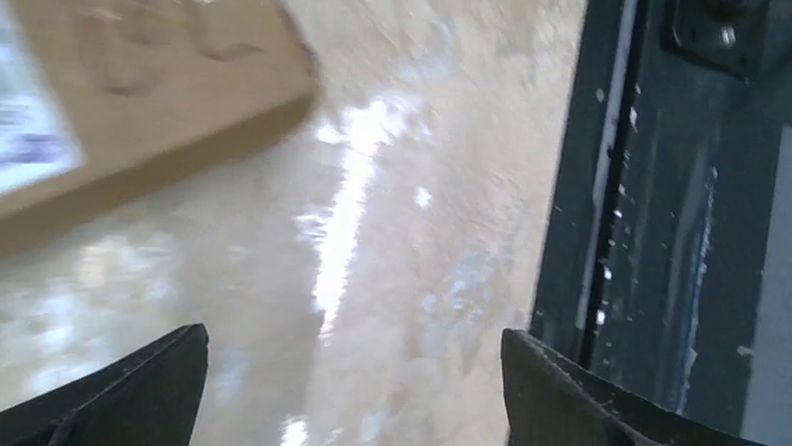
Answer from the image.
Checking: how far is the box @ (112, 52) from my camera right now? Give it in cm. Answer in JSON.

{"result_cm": 15.2}

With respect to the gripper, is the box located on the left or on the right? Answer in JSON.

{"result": "left"}

